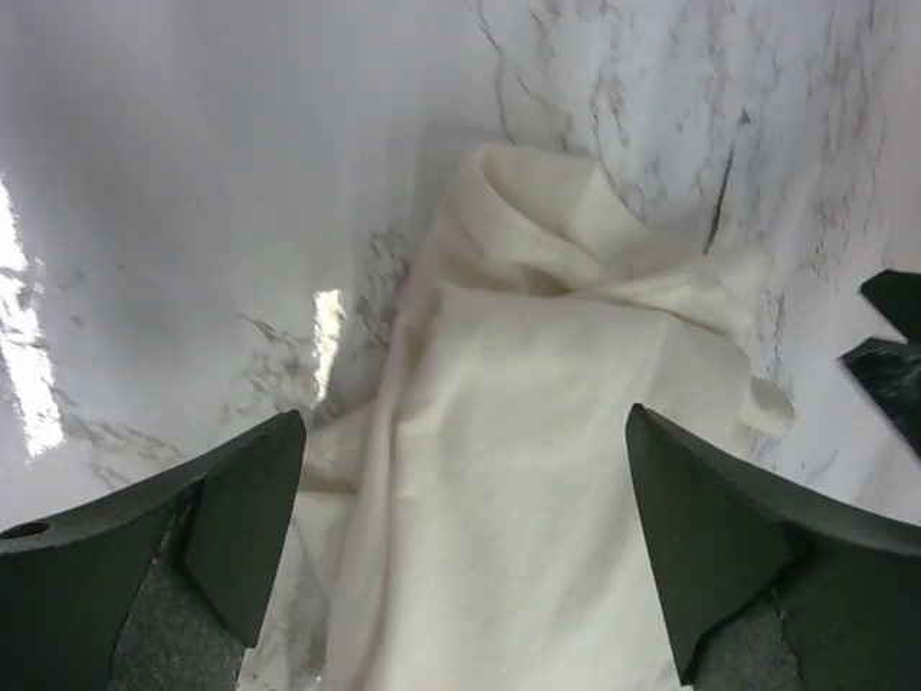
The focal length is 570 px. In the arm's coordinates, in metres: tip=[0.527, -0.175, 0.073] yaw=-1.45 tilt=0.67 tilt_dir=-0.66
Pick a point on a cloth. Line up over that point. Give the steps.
Cloth: pixel (468, 517)
Going straight down, the gripper lands at: (415, 373)
Gap right in the picture ≈ 0.012 m
Gap up in the picture ≈ -0.055 m
Picture right, in the arm's axes = (cos(yaw), sin(yaw)) = (cos(-1.45), sin(-1.45)) = (0.121, -0.993)
Picture up, in the arm's axes = (-sin(yaw), cos(yaw)) = (0.993, 0.121)
Move = gap right · picture right + gap up · picture up = 0.012 · (0.121, -0.993) + (-0.055) · (0.993, 0.121) = (-0.053, -0.019) m
New position = tip + move = (0.527, -0.175) + (-0.053, -0.019) = (0.474, -0.194) m
Distance to move = √((-0.053)² + (-0.019)²) = 0.056 m
Lined up before moving (within 0.02 m)? 0.056 ≥ 0.02, so no
